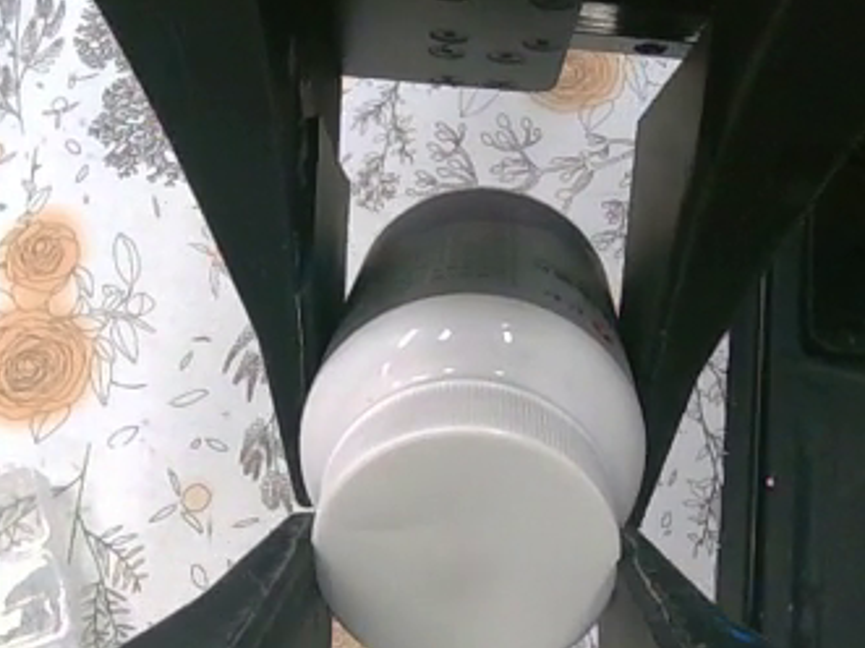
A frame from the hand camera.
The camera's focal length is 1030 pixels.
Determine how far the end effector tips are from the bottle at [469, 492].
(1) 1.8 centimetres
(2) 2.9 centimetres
2

